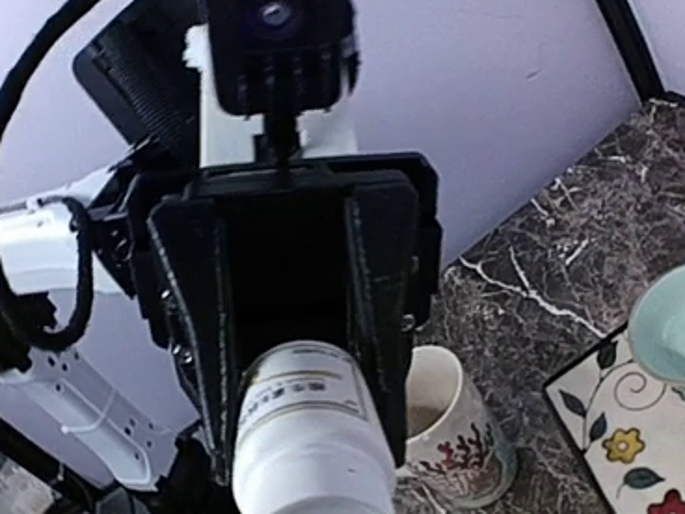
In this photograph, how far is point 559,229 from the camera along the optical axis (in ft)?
2.360

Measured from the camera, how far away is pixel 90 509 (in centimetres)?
86.1

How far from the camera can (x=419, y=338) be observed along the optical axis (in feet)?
2.415

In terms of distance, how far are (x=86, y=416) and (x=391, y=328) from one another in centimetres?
45.1

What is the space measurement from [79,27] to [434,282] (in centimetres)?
56.4

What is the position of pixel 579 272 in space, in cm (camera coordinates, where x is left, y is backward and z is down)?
(-25.6, -65.6, 1.7)

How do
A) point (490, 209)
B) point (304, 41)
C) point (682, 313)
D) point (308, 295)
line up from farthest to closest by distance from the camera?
point (490, 209), point (682, 313), point (308, 295), point (304, 41)

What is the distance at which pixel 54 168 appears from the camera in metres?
0.676

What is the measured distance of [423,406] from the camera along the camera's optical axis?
52.1cm

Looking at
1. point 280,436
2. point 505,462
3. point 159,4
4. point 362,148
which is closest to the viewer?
point 280,436

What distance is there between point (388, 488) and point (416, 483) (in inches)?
20.17

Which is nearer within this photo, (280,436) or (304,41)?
(280,436)

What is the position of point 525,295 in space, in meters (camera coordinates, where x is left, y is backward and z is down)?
(-0.201, -0.682, 0.042)

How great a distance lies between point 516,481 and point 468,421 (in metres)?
0.111

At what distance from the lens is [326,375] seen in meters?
0.138

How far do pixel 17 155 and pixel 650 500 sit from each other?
0.716 metres

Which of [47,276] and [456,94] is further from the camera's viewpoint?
[456,94]

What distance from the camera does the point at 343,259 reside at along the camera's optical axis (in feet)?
0.656

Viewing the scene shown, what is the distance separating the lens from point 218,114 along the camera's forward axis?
0.200 m

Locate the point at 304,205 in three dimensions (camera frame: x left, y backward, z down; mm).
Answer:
(11, -188, -15)

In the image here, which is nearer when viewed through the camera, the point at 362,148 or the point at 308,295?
the point at 308,295

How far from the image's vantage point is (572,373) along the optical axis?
55.5 cm
